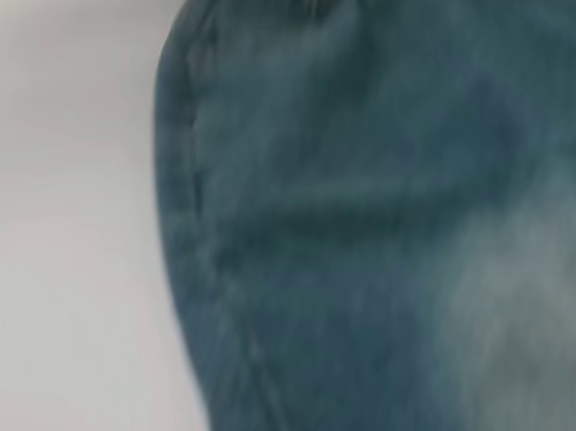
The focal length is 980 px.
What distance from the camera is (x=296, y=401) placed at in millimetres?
309

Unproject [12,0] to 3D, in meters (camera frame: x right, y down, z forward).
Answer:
(-0.142, -0.111, 0.506)

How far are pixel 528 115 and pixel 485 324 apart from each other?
115mm

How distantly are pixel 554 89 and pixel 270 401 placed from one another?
0.197 metres

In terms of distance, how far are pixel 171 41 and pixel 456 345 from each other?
22.1cm

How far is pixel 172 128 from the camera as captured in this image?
1.377 ft

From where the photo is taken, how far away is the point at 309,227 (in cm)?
37.0

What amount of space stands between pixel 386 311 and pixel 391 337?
0.012 metres

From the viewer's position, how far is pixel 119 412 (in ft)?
1.039

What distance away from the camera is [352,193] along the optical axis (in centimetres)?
38.3

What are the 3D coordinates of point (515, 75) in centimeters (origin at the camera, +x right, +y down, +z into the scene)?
(9.9, -6.2, 43.1)

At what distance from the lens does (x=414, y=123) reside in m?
0.412

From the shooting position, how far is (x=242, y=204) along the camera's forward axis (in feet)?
1.253

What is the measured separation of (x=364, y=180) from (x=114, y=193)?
100mm

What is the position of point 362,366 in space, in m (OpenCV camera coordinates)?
(0.024, 0.049, 0.320)

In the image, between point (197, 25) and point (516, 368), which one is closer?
point (516, 368)

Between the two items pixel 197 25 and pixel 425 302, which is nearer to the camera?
pixel 425 302

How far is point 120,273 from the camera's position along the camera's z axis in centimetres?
36.1

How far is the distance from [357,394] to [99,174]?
0.153 metres

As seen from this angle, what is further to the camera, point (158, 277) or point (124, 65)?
point (124, 65)

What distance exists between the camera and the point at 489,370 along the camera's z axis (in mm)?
317
